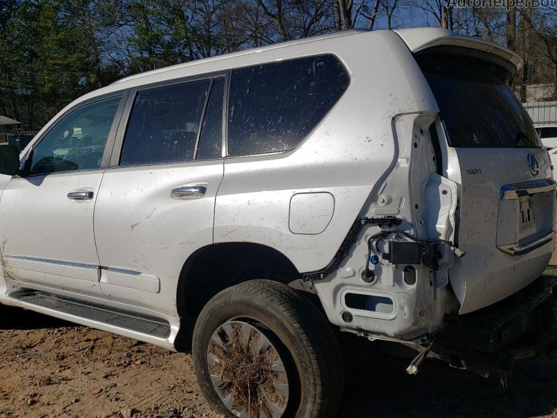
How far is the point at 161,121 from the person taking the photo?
373 centimetres

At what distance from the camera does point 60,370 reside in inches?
158

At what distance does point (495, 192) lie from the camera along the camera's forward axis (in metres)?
2.79

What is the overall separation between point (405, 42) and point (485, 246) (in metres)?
1.06

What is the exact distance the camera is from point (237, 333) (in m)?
3.02

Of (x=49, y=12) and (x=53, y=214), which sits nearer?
(x=53, y=214)

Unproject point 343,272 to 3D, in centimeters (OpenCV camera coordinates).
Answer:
(30, 29, 266)

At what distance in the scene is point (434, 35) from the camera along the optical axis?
2860 millimetres

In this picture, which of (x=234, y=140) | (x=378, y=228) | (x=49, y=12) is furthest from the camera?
(x=49, y=12)

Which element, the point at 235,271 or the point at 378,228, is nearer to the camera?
the point at 378,228

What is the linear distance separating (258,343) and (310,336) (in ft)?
1.05

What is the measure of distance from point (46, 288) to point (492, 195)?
126 inches

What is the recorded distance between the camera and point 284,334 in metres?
2.81

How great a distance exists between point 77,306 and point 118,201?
38.8 inches

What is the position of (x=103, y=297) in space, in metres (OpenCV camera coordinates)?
(-1.17, 0.60, 3.86)

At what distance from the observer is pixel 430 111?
8.64 ft

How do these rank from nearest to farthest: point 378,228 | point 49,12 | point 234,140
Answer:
point 378,228
point 234,140
point 49,12

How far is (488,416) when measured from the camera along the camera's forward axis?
320 cm

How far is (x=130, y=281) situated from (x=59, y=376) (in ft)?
3.20

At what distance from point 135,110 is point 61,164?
810mm

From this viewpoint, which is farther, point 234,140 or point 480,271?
point 234,140

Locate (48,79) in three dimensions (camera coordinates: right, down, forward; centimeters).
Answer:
(-1935, -1083, 4866)

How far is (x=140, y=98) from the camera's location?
12.8 ft
